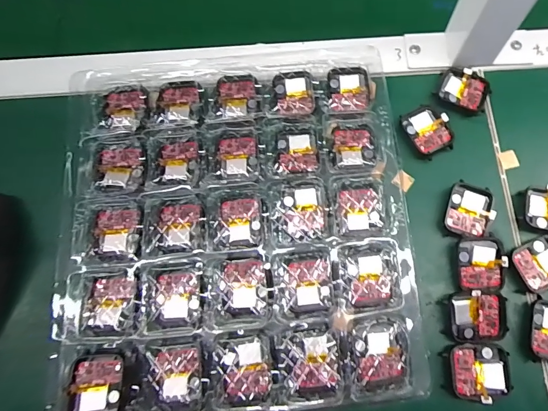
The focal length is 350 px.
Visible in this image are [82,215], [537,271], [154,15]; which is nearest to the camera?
[537,271]

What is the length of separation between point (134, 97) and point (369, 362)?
11.40 inches

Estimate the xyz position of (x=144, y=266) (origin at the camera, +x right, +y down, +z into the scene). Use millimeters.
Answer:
(-94, 46, 283)

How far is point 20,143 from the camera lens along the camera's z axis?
1.277ft

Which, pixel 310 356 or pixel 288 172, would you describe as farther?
pixel 288 172

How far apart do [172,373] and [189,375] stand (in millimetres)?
13

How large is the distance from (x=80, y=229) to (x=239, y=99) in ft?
0.540

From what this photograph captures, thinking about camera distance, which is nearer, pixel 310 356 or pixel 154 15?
pixel 310 356

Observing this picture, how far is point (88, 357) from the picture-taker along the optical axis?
0.881 feet

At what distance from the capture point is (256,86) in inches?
12.35

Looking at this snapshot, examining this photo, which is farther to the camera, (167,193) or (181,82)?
(181,82)

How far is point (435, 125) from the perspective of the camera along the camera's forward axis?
294 millimetres

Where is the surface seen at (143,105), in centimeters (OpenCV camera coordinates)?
(-10.9, -8.6, 32.4)

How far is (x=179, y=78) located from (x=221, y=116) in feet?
0.197

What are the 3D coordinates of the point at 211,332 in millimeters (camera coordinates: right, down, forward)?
(-43, 93, 267)

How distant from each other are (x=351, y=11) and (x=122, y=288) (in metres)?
0.759

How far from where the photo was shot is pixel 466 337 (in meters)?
0.245

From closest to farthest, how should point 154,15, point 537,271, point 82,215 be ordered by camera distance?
1. point 537,271
2. point 82,215
3. point 154,15

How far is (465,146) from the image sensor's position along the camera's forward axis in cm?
29.2

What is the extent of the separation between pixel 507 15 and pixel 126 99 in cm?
32.0

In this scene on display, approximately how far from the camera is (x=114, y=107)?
32.5 centimetres

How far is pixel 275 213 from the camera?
0.926 ft

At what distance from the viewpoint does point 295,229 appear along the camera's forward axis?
0.276 metres
